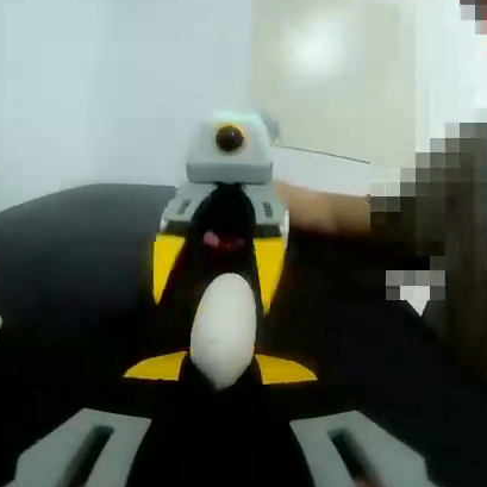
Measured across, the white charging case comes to 3 cm.
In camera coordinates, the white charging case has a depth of 10 cm.
